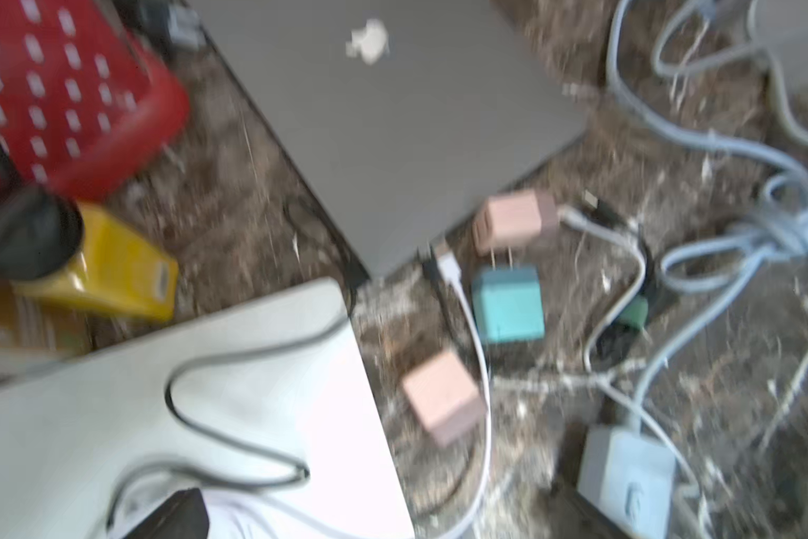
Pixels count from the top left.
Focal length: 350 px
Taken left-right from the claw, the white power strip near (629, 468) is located 0.160 m to the right.
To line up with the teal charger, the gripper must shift right.
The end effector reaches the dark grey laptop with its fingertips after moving 0.024 m to the right, 0.075 m up and 0.235 m forward.
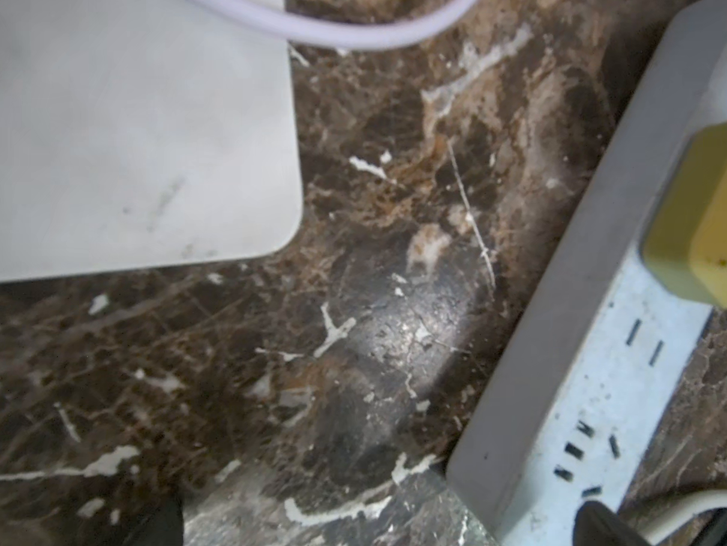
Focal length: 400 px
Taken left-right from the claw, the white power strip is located 0.056 m to the right.
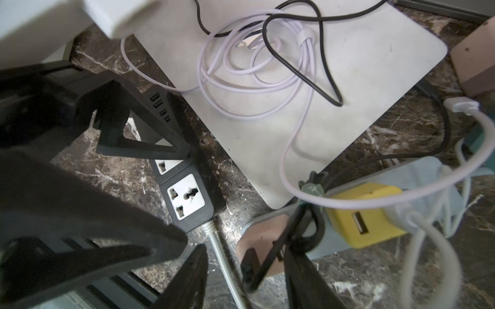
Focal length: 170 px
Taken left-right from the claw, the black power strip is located 0.064 m to the left.
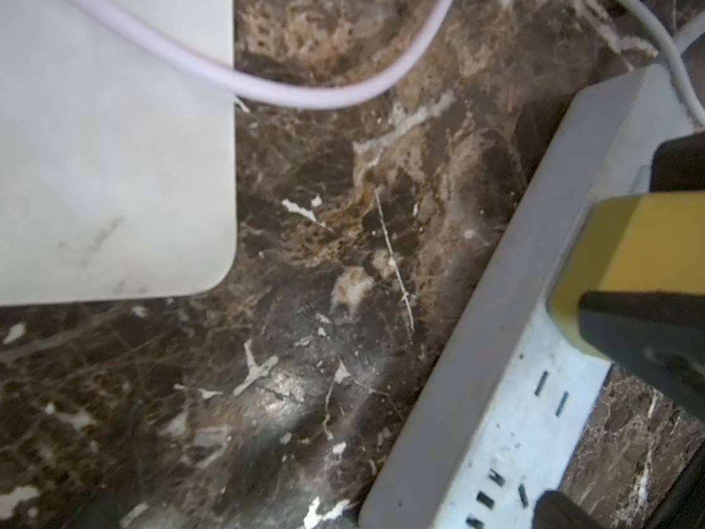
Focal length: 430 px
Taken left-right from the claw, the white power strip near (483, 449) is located 0.045 m to the right.
